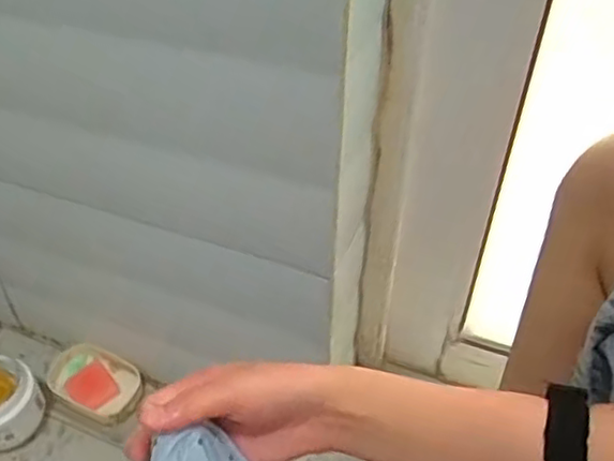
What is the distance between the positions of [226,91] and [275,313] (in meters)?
0.254

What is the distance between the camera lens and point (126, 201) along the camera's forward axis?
0.644 metres

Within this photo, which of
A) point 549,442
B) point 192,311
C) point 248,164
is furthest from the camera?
point 192,311

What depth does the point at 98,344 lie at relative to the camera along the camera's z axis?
88.0 cm

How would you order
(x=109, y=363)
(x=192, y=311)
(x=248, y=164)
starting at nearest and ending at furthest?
(x=248, y=164), (x=192, y=311), (x=109, y=363)

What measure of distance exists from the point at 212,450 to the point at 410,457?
0.119m

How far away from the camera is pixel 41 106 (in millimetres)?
594

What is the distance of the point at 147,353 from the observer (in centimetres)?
84.0

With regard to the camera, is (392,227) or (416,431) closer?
(416,431)

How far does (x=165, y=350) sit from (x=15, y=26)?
1.396 ft

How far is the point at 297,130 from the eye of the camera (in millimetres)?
511

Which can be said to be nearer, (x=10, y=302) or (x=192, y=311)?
(x=192, y=311)

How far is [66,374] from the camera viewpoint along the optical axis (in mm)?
850

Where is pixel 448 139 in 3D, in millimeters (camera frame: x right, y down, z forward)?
(130, -84, 653)

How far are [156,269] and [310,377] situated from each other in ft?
1.079

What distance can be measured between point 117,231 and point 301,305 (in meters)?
0.204

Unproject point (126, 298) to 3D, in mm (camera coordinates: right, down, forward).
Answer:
(-207, 78, 766)

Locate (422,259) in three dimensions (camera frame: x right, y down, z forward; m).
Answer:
(0.125, 0.032, 0.762)

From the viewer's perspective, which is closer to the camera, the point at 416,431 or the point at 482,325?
the point at 416,431

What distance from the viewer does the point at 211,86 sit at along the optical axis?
512 millimetres

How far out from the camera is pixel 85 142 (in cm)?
60.9

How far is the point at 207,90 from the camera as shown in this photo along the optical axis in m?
0.516

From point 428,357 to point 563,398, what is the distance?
0.466 m
